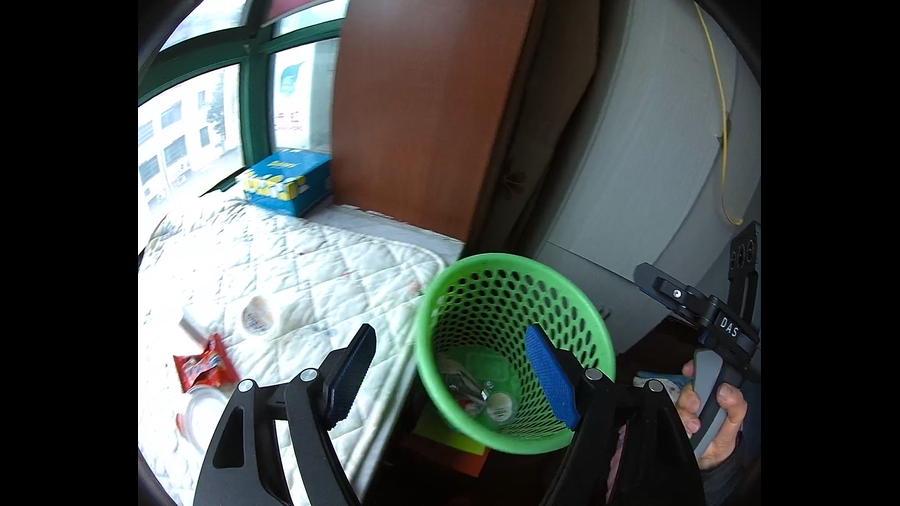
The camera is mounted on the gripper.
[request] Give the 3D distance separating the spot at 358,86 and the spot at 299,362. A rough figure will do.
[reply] About 42 centimeters
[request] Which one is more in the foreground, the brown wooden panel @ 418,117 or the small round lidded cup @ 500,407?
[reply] The brown wooden panel
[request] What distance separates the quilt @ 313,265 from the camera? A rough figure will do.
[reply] About 34 centimeters
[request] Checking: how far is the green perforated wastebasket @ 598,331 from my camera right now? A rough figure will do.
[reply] About 29 centimeters
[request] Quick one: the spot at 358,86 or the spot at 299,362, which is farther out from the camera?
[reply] The spot at 358,86
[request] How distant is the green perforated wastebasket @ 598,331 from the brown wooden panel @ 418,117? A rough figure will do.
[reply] About 42 centimeters
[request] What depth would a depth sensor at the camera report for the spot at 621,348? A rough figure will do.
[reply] About 90 centimeters
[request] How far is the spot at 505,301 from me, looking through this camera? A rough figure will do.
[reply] About 41 centimeters
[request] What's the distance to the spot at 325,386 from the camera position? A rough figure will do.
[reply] About 7 centimeters
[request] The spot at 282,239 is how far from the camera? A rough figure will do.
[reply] About 36 centimeters
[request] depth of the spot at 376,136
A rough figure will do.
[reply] About 35 centimeters
